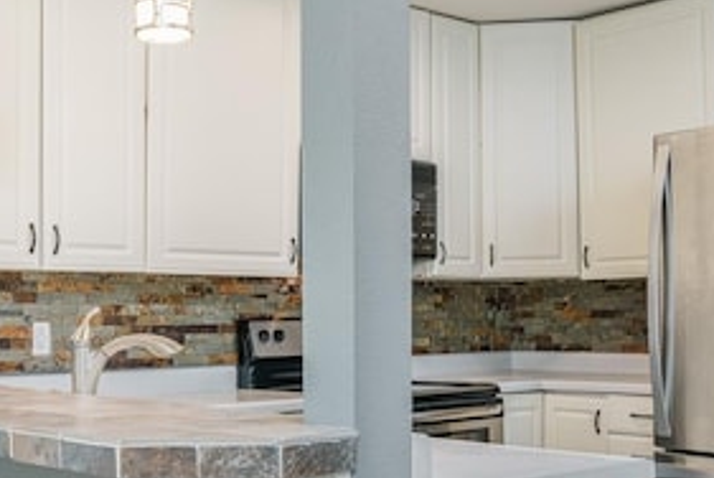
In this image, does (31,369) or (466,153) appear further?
(466,153)

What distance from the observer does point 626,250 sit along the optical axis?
171 inches

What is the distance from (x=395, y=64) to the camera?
55.3 inches

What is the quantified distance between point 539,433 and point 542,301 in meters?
0.90

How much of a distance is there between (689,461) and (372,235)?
250cm

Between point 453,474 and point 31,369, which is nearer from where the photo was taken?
point 453,474

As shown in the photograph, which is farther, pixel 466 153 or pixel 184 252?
pixel 466 153

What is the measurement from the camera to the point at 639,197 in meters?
4.31

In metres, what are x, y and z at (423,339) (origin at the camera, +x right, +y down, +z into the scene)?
(0.28, 0.45, 4.69)

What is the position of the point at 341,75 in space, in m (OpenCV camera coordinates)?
(-0.02, -0.21, 1.36)

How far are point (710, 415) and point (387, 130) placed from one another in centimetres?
245

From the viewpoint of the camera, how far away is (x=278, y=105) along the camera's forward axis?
3.64 m

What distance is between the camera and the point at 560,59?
4.52 metres

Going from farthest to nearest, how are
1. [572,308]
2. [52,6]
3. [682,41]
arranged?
[572,308] → [682,41] → [52,6]

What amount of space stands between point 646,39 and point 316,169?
3.20 metres

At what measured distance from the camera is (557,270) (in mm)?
4481

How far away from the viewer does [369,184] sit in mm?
1358

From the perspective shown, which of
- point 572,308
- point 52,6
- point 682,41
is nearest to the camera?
point 52,6

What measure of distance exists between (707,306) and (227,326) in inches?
64.4

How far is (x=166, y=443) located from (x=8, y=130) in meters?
1.97

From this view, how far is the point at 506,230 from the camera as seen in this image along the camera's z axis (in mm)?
4529

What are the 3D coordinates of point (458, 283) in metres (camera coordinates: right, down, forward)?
(0.45, 0.21, 4.88)

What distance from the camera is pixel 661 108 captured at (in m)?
4.24
